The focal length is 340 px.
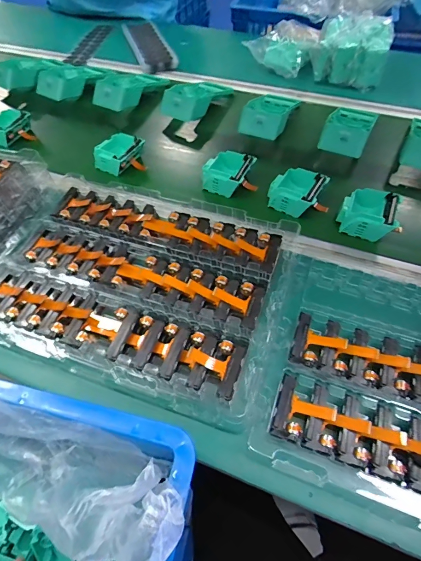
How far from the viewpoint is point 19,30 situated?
49.23 inches

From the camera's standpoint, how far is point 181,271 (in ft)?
1.484

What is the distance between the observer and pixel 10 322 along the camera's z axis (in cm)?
41.5

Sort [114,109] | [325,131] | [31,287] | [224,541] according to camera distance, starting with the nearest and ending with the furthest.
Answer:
1. [31,287]
2. [224,541]
3. [325,131]
4. [114,109]

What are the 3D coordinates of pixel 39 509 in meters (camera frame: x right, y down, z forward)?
(-0.169, 0.226, 0.340)

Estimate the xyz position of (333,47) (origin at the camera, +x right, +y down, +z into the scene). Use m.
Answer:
(0.293, -0.553, 0.817)

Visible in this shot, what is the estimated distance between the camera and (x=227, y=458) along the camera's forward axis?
1.174 feet

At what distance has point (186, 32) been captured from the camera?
3.719 ft

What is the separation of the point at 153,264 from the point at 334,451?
0.981 feet

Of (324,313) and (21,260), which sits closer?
(324,313)

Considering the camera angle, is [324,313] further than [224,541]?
No

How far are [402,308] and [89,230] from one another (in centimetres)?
44.2

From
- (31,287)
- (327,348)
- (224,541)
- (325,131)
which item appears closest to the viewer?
(327,348)

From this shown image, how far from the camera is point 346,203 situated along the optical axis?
543 mm

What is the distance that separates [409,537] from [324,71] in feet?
3.074

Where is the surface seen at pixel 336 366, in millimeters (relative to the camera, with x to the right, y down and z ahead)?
(143, 97, 389)

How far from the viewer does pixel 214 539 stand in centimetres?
50.0

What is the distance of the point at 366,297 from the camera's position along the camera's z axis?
461 millimetres

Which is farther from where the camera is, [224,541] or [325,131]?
[325,131]

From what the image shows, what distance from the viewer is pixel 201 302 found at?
41.9 centimetres

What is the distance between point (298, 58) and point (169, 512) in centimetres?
96.2

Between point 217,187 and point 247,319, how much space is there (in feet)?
0.928

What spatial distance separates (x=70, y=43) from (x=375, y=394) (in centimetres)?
152.8
